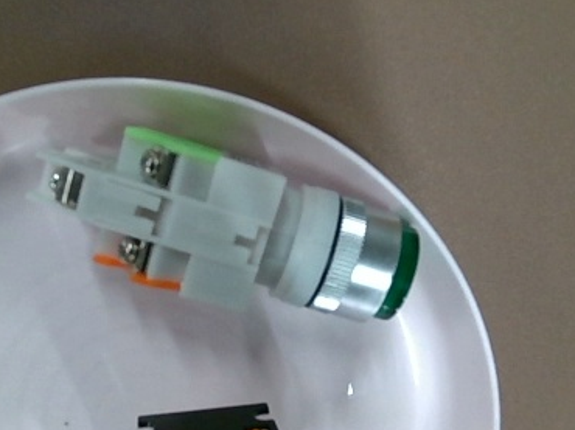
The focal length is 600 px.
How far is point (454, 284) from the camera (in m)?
0.144
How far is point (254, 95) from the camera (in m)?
0.149
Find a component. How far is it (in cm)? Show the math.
Pixel: (205, 225)
Opposite edges: (42, 177), (411, 282)
Span in the image = √((411 − 42)² + (282 − 177)²) = 384 px
Actual span ≈ 8.0 cm
Depth = focal length × actual span / span in the image = 600 × 8.0 / 384 = 12.5 cm
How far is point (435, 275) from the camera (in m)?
0.146
